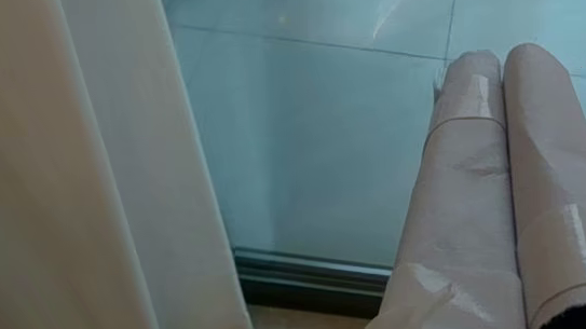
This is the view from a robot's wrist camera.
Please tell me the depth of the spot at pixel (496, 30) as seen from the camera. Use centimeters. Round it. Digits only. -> 141
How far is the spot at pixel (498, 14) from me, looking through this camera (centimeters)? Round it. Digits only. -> 144
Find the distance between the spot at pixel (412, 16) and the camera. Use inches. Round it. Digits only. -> 58
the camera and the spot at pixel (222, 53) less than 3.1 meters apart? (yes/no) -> yes
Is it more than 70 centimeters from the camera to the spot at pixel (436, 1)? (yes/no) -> yes
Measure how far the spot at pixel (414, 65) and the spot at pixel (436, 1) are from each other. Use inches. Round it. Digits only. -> 7
